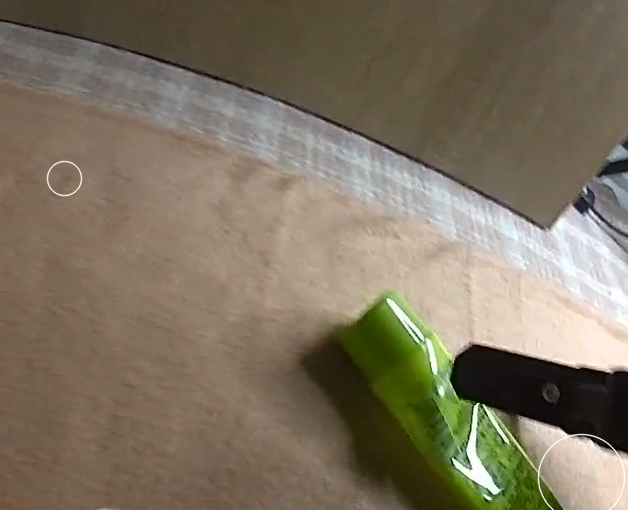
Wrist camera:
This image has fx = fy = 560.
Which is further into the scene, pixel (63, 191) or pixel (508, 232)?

pixel (508, 232)

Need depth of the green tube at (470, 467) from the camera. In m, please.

0.178

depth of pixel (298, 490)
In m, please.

0.163

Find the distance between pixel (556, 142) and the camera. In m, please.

0.298

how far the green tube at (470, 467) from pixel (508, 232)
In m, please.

0.168

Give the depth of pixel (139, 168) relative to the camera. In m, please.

0.215

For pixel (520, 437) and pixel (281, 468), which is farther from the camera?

pixel (520, 437)

